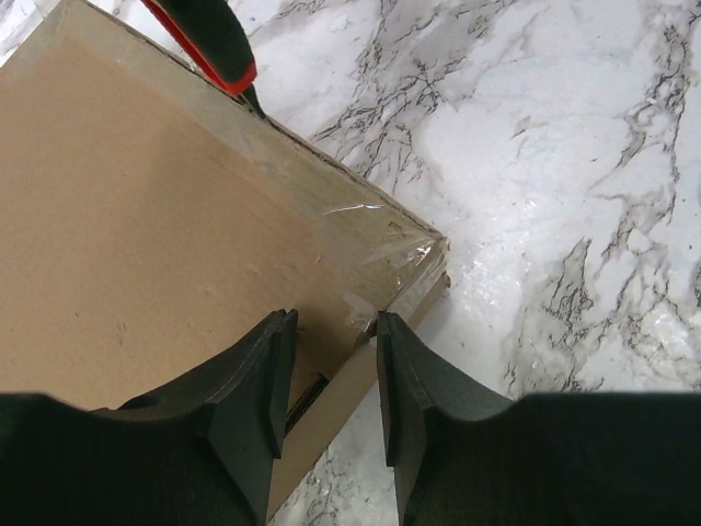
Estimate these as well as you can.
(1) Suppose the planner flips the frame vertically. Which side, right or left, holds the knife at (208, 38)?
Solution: left
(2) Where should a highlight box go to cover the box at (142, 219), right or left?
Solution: left
